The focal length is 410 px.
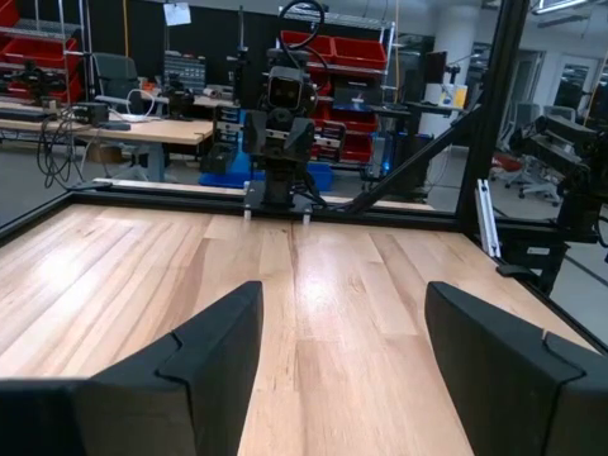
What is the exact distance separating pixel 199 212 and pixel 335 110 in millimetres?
3910

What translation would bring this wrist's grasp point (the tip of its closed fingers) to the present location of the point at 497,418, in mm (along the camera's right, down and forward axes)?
(23, 15, -36)

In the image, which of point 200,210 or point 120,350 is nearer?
point 120,350

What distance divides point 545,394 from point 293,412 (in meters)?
0.29

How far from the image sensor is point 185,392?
5.9 cm

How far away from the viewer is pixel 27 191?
127.70 inches

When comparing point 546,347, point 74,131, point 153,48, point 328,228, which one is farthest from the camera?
point 153,48

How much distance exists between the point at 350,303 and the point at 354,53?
14.674ft

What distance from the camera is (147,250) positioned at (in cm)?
57.7

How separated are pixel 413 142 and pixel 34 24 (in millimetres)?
4010

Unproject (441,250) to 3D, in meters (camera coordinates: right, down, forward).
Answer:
(0.236, 0.038, 0.701)

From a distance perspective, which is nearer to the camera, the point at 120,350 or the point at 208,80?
the point at 120,350

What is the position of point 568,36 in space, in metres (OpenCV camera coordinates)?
(3.123, -2.272, 4.774)

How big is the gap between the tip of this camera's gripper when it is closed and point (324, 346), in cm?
31.1

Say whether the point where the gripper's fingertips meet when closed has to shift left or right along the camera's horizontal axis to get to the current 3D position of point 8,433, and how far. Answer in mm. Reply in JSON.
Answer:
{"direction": "left", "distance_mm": 38}

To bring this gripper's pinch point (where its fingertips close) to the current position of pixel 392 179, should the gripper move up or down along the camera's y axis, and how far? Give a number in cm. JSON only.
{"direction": "up", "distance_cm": 11.0}

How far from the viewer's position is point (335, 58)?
435.1cm

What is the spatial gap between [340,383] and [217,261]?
0.892ft

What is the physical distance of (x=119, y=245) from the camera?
1.910 ft

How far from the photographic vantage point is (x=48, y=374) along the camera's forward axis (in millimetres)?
331

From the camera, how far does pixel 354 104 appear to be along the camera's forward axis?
4.38 meters

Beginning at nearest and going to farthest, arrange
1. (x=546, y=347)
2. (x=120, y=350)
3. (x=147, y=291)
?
(x=546, y=347) < (x=120, y=350) < (x=147, y=291)

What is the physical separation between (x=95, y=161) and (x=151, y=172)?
1357 mm

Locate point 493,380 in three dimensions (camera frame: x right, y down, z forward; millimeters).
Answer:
(35, 28, 74)

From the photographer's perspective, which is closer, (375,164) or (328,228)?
(328,228)

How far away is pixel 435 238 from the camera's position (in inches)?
29.69

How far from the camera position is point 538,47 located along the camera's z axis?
4.87 m
